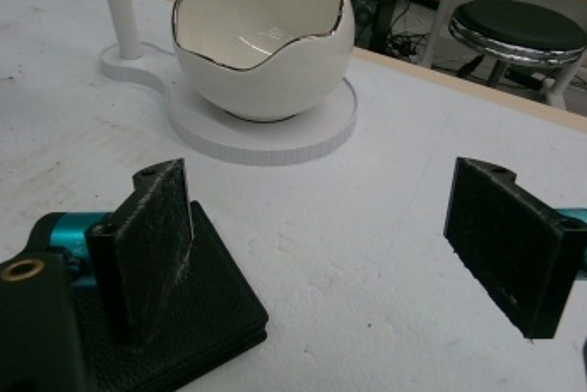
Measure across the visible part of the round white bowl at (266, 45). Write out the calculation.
True size ≈ 11.8 cm
Edge pixels: (178, 59), (348, 59)
Size in the image = 348 - 178 = 170 px
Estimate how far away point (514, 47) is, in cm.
84.2
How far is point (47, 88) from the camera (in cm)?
33.4
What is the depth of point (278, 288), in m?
0.21
